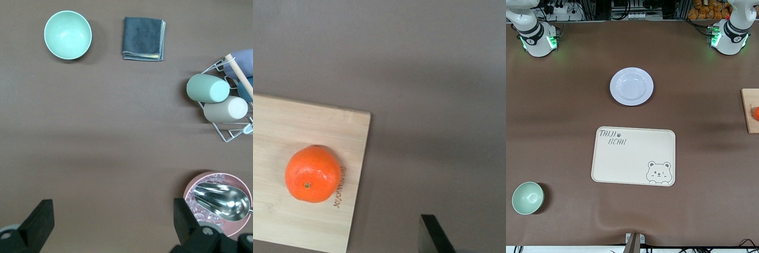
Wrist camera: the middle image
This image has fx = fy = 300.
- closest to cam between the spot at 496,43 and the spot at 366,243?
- The spot at 496,43.
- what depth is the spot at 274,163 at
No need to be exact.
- 43 centimeters.
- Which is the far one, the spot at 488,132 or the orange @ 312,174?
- The spot at 488,132.
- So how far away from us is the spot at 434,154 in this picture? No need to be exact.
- 45 centimeters.
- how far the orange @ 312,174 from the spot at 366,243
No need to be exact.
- 19 centimeters.
